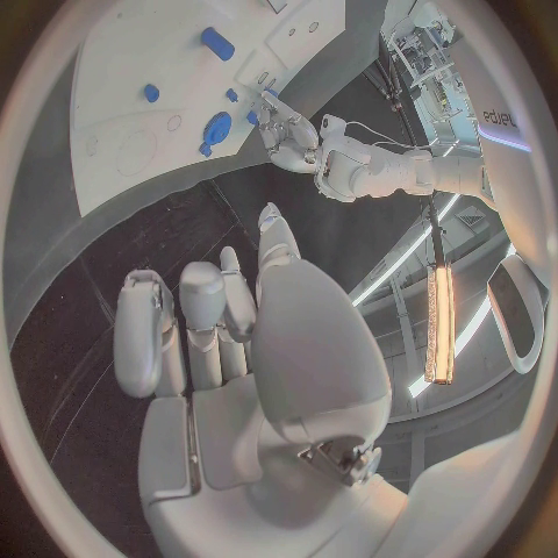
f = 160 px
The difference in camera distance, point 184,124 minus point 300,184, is -0.77 m.
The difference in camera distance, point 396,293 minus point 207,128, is 1.89 m.
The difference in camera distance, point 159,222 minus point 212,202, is -0.21 m.
